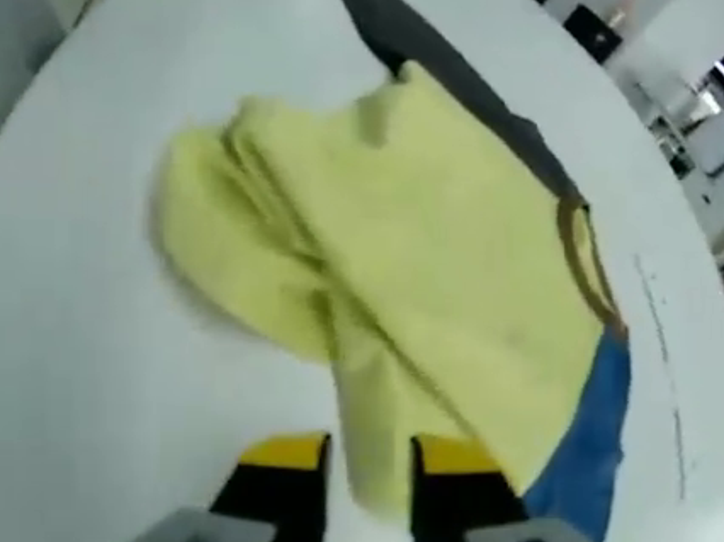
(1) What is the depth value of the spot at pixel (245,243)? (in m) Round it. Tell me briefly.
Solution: 0.14 meters from the camera.
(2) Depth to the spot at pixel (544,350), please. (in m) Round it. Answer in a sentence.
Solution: It's about 0.19 meters away.
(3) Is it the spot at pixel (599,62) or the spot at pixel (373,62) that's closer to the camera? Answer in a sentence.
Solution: The closer one is the spot at pixel (373,62).
